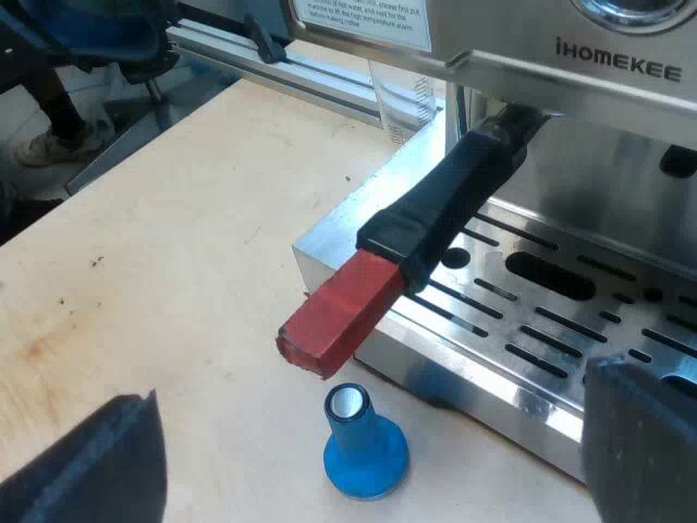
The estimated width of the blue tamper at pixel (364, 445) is 5 centimeters.
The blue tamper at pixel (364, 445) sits 36 centimeters from the camera.
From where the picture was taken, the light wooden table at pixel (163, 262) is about 55 centimeters away.
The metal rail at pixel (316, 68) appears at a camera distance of 66 centimeters.
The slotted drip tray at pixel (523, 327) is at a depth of 38 centimeters.
